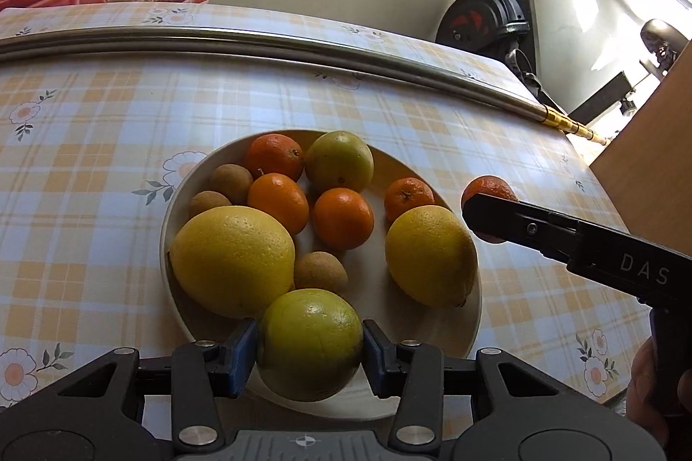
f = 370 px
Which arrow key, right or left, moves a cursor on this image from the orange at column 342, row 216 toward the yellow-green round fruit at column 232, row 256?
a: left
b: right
a
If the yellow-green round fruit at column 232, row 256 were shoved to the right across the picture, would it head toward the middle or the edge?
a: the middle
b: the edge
a
